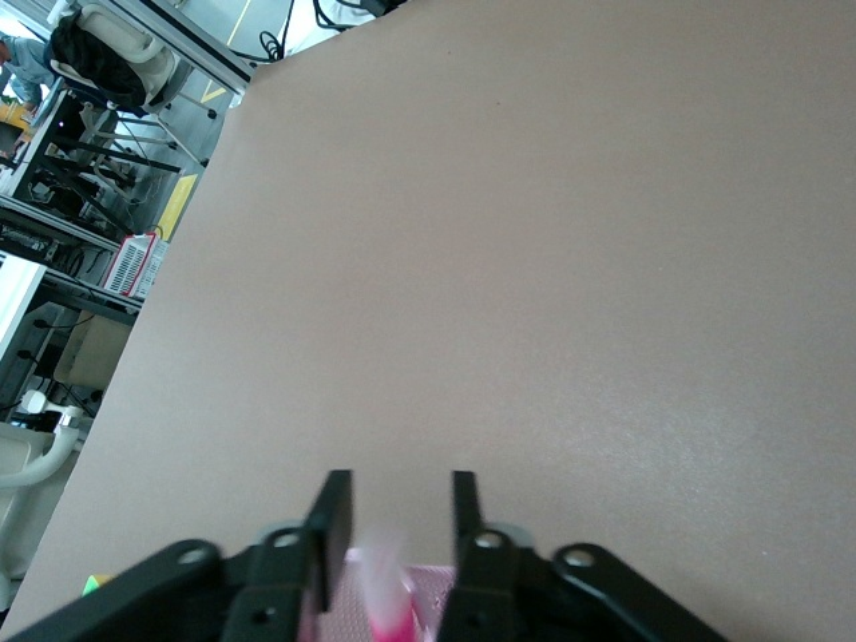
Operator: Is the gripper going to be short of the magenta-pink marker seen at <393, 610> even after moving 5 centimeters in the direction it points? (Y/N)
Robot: Y.
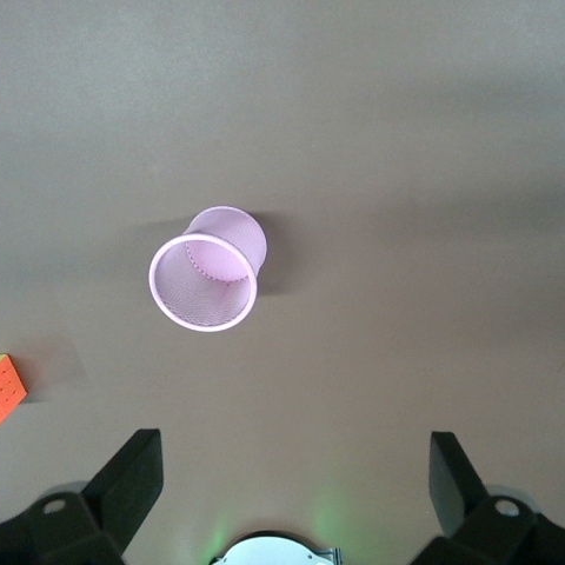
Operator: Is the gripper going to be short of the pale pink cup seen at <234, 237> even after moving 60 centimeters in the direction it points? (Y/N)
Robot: N.
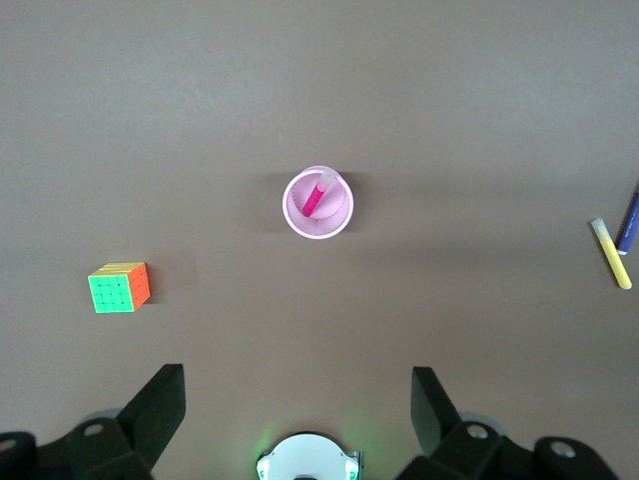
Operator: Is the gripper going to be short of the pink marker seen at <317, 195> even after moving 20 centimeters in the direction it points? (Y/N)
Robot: Y.
